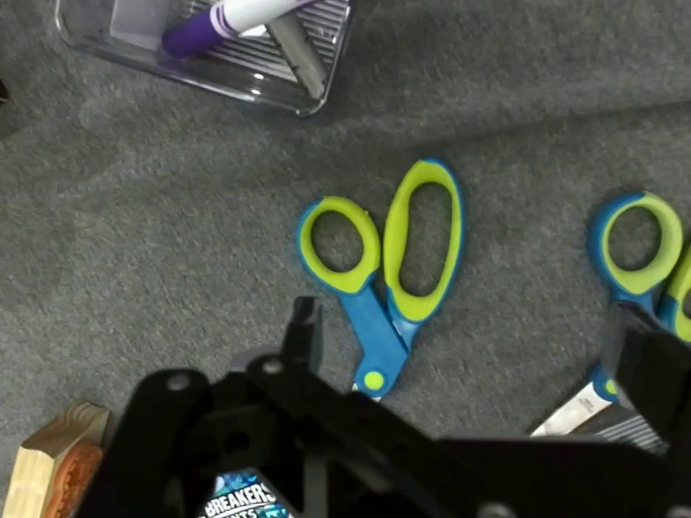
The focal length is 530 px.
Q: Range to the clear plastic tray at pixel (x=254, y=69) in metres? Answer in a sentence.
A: The camera is 0.247 m from the clear plastic tray at pixel (x=254, y=69).
